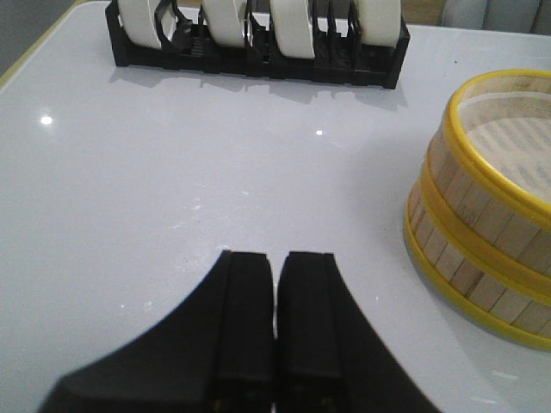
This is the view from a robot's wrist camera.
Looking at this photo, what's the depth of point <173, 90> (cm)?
roughly 56.6 centimeters

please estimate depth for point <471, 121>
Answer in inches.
roughly 13.9 inches

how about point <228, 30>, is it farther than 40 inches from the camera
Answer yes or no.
no

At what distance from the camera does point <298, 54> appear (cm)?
roughly 58.7 centimeters

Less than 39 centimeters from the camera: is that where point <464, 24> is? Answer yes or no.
no

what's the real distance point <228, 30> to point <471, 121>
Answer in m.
roughly 0.356 meters

